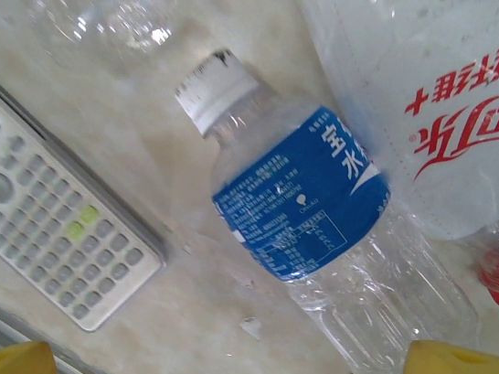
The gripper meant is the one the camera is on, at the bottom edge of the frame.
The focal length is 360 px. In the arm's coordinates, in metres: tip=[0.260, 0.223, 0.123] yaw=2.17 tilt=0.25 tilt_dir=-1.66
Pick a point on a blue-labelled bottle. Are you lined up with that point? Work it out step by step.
Blue-labelled bottle: at (305, 203)
Spot straight below the gripper: (255, 269)
Gap right in the picture: about 0.017 m
Gap up in the picture: about 0.031 m
Picture right, in the arm's axes = (cos(yaw), sin(yaw)) = (cos(2.17), sin(2.17)) = (-0.564, 0.826)
Picture up, in the arm's axes = (-sin(yaw), cos(yaw)) = (-0.826, -0.564)
Move = gap right * picture right + gap up * picture up = 0.017 * (-0.564, 0.826) + 0.031 * (-0.826, -0.564) = (-0.035, -0.003) m
Goal = tip + move = (0.260, 0.223) + (-0.035, -0.003) = (0.225, 0.220) m
Length of the move = sqrt((-0.035)^2 + (-0.003)^2) = 0.035 m
Lined up (within 0.02 m)? 0.035 >= 0.02, so no
